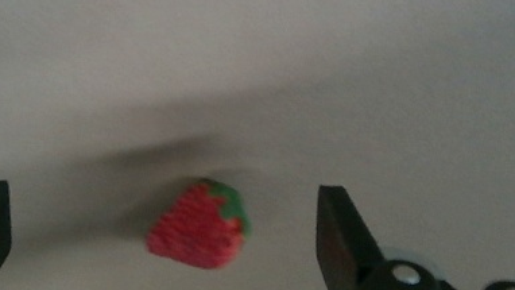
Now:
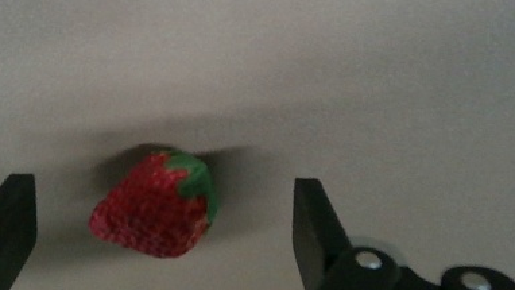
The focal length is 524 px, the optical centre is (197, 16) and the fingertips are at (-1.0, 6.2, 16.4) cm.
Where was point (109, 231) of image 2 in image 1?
[164, 247]
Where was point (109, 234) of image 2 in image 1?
[163, 249]
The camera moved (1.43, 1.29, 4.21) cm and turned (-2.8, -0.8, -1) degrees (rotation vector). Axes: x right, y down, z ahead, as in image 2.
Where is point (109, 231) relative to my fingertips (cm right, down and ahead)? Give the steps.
Same point in image 1: (164, 247)
Lens distortion: small
With the camera's turn undone = (164, 247) rotated by (2.8, 0.8, 1) degrees = (168, 216)
Parallax in x = 168 - 109 = 59 px
Pixels from centre = 168 - 197 = -29 px
Depth = (focal length * move right - pixels from centre * move ahead) / parallax = (524 * 1.43 - (-29) * 4.21) / 59 = (749.32 - (-122.09)) / 59 = 871.41 / 59 = 14.8 cm
Right of the camera = (x - centre x) * depth / focal length = (109 - 197) * 14.8 / 524 = -2.5 cm
Down from the camera = (y - centre y) * depth / focal length = (231 - 16) * 14.8 / 524 = 6.1 cm
From the fingertips = (right, down, depth) - fingertips = (-2.5, 6.1, 14.8) - (-1.0, 6.2, 16.4) = (-1.5, -0.1, -1.6) cm
Would closing now pinch that exact spot? yes
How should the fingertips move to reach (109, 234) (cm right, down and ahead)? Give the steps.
Same point in image 1: (163, 249)
Lens distortion: small
With the camera's turn undone = (163, 249) rotated by (2.8, 0.8, 1) degrees = (167, 218)
Parallax in x = 167 - 109 = 58 px
Pixels from centre = 167 - 197 = -30 px
Depth = (focal length * move right - pixels from centre * move ahead) / parallax = (524 * 1.43 - (-30) * 4.21) / 58 = (749.32 - (-126.3)) / 58 = 875.62 / 58 = 15.1 cm
Right of the camera = (x - centre x) * depth / focal length = (109 - 197) * 15.1 / 524 = -2.5 cm
Down from the camera = (y - centre y) * depth / focal length = (234 - 16) * 15.1 / 524 = 6.3 cm
From the fingertips = (right, down, depth) - fingertips = (-2.5, 6.3, 15.1) - (-1.0, 6.2, 16.4) = (-1.5, 0.1, -1.3) cm
Would closing now pinch that exact spot? yes
